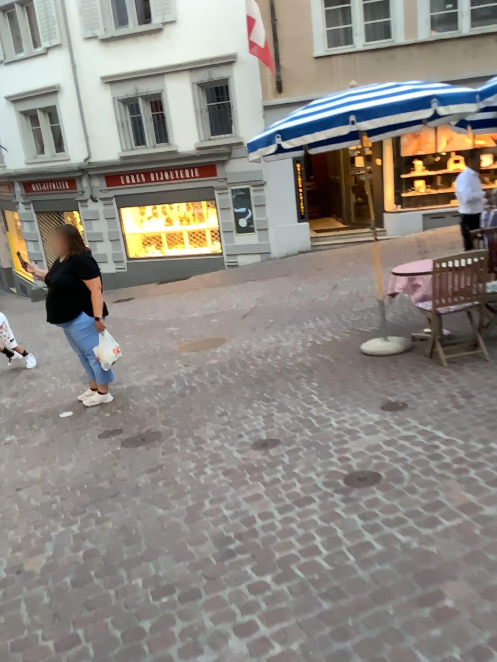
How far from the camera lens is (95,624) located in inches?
98.8

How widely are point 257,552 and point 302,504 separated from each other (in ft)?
1.51

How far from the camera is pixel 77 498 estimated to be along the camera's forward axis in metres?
3.79

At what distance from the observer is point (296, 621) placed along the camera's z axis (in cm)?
230

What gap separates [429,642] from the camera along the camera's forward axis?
2075 mm

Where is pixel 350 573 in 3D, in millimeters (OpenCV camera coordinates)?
(407, 967, 2541)

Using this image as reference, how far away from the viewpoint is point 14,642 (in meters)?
2.49

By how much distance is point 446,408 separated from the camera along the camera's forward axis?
419cm

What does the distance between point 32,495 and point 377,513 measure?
7.22ft

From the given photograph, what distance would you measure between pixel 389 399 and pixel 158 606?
8.21ft

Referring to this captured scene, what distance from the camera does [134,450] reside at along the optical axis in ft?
14.7

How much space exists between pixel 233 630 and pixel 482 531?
1121 mm

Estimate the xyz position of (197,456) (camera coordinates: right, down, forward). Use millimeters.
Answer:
(-330, 815, 4135)

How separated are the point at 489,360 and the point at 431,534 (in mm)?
2606

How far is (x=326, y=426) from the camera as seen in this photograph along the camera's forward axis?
4274 millimetres

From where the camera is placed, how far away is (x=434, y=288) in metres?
4.95

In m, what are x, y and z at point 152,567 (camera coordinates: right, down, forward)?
(-0.43, 1.06, 2.86)
